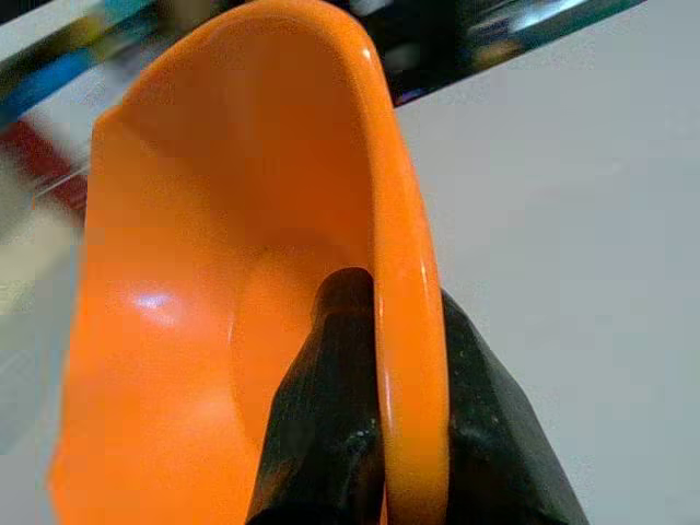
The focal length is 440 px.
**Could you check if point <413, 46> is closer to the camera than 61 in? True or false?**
true

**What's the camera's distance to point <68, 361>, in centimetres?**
17.3

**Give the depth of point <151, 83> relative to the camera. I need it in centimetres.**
12.5

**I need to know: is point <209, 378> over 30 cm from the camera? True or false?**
false

